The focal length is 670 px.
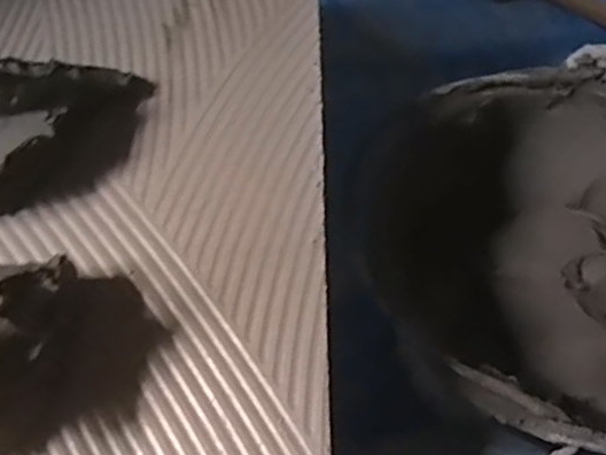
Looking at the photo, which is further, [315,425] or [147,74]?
[147,74]

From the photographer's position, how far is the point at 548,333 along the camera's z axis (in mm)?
524

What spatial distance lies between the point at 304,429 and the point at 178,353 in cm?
8.0

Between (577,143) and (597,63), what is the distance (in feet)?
0.219

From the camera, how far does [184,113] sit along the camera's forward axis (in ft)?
1.435

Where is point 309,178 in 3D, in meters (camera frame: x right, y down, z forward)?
(0.003, -0.030, 0.412)

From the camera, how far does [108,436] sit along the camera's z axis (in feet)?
1.115

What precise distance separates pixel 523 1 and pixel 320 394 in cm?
76.9

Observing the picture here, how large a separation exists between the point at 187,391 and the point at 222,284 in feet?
0.208

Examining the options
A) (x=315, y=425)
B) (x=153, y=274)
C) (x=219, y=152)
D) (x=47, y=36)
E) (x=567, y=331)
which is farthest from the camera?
(x=567, y=331)

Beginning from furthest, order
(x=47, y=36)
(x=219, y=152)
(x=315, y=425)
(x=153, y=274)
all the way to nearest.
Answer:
(x=47, y=36) > (x=219, y=152) > (x=153, y=274) > (x=315, y=425)

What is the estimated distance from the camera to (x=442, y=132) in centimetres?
56.9

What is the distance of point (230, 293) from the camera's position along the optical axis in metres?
0.376

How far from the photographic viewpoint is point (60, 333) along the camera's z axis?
311 mm

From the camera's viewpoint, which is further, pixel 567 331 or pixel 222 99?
pixel 567 331

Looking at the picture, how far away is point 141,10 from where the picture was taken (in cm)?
48.2

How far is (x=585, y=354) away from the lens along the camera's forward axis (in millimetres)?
508

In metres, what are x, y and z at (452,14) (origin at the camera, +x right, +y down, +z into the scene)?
(0.209, -0.299, 0.957)

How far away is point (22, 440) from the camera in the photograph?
1.086ft

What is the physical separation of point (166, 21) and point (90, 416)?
11.13 inches

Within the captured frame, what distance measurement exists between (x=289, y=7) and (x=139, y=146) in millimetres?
153

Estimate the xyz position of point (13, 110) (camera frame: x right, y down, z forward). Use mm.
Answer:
(-167, -67, 376)

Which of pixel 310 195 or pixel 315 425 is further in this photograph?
pixel 310 195
